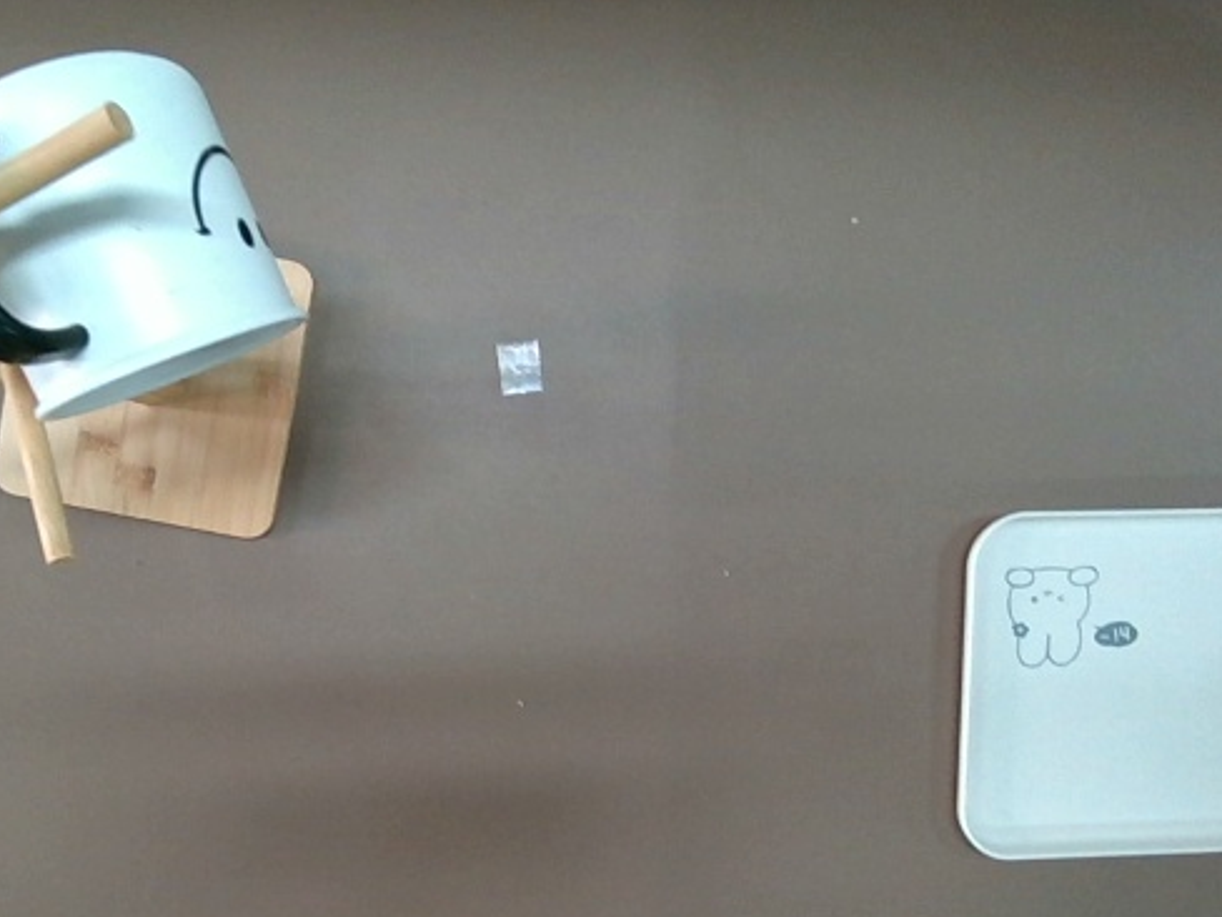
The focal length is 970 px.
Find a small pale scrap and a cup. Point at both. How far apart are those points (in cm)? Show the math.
Small pale scrap: pixel (517, 354), depth ≈ 57.0 cm
Cup: pixel (123, 279), depth ≈ 28.0 cm
Gap in the image plane ≈ 13.4 cm
Depth gap = 57.0 - 28.0 = 29.0 cm
Total distance = √(gap in the image plane² + depth gap²) = √(13.4² + 29.0²) = 31.9 cm
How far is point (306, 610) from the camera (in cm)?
58.0
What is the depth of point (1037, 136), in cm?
57.0
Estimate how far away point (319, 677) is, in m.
0.58
